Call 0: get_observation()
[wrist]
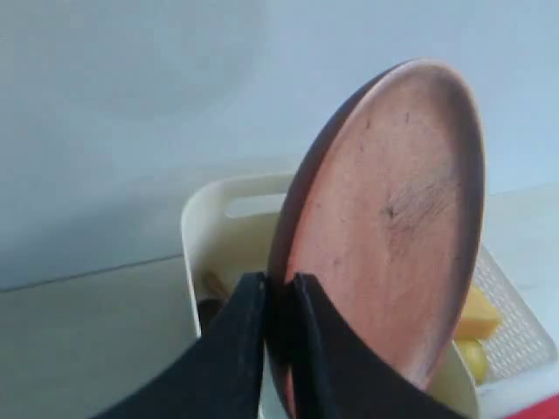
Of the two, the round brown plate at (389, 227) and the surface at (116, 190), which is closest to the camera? It looks like the round brown plate at (389, 227) is nearer.
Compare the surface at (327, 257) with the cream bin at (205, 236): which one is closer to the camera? It looks like the surface at (327, 257) is nearer.
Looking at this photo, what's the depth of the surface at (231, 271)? Looks like 476 mm.
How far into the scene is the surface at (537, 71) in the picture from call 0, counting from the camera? Estimated at 449 mm.
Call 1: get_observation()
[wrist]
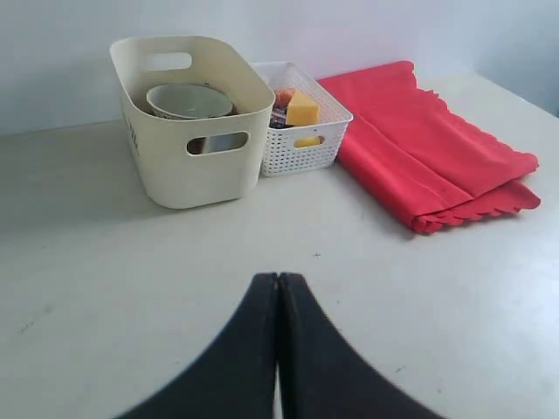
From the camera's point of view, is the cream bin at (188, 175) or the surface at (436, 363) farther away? My answer is the cream bin at (188, 175).
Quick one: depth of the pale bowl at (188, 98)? That's 700 mm.
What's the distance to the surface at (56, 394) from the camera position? I'd say 371 mm.
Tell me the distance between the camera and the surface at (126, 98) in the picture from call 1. Approximately 517 mm.
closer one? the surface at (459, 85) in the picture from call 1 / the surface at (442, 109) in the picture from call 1 The surface at (442, 109) in the picture from call 1.
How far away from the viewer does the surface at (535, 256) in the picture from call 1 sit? Estimated at 580 mm.
